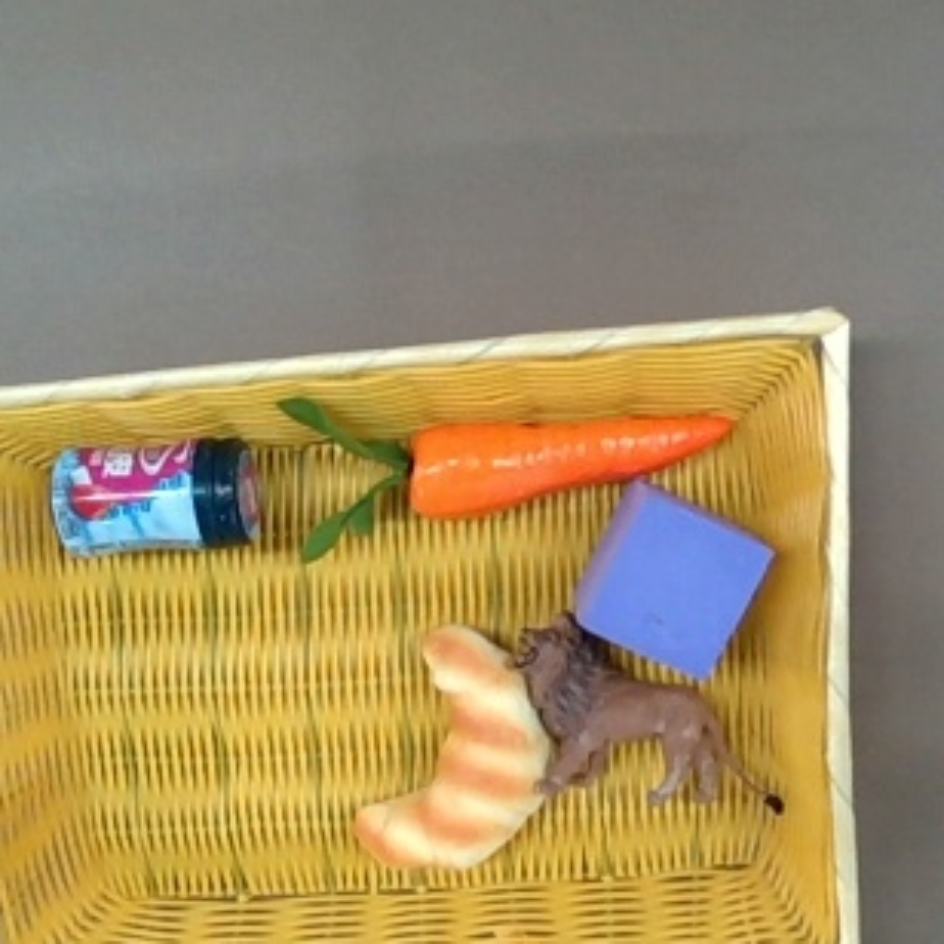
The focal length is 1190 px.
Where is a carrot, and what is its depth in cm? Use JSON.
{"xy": [470, 467], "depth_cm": 51.0}
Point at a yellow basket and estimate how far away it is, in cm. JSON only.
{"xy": [170, 724], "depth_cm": 56.4}
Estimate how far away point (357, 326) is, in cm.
53.6
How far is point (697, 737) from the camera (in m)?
0.532
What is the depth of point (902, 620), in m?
0.548
